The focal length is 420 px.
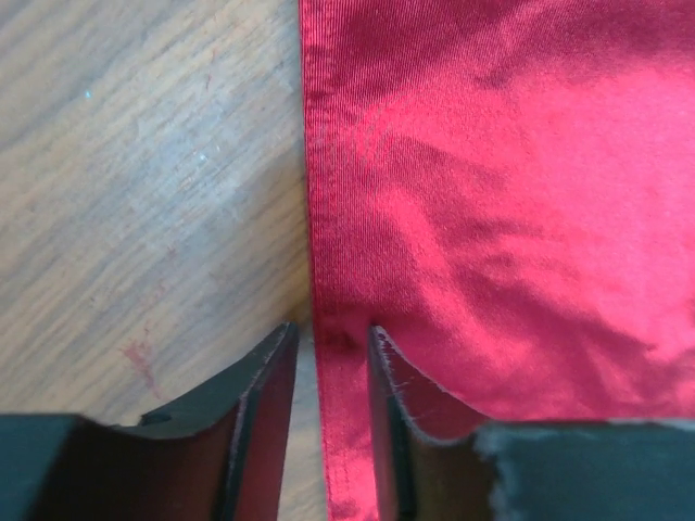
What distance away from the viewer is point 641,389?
0.565 ft

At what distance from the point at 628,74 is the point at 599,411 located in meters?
0.13

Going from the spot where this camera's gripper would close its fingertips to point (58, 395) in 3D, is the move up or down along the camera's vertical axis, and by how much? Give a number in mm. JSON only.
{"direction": "down", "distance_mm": 24}

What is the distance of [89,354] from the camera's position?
14.9 cm

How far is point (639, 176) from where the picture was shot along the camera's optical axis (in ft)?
0.46

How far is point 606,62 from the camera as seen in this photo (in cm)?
12.7

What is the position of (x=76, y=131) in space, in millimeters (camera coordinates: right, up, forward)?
(-82, 39, 124)

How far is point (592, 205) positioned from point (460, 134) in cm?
5.3

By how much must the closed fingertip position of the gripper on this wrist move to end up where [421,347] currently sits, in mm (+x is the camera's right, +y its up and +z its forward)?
(33, -7, 9)

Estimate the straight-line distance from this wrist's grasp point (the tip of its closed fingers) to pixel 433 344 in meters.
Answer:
0.04

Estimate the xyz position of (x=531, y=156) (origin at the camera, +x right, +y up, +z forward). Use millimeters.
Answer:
(57, 35, 136)

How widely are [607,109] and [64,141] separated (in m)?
0.17

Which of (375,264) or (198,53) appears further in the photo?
(375,264)

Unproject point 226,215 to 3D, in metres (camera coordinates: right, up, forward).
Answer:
(-0.041, 0.016, 0.136)

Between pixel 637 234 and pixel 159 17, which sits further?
pixel 637 234

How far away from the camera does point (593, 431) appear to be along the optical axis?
3.3 cm

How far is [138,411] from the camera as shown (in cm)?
15.9

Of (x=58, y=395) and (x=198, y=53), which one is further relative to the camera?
(x=58, y=395)

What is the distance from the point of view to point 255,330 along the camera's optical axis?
0.494 feet

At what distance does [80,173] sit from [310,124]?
7.2 centimetres

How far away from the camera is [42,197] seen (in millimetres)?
130

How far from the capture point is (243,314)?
14.8 cm

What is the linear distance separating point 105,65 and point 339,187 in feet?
0.24

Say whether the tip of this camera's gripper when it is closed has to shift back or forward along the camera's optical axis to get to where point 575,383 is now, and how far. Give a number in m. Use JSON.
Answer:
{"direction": "forward", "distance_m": 0.020}
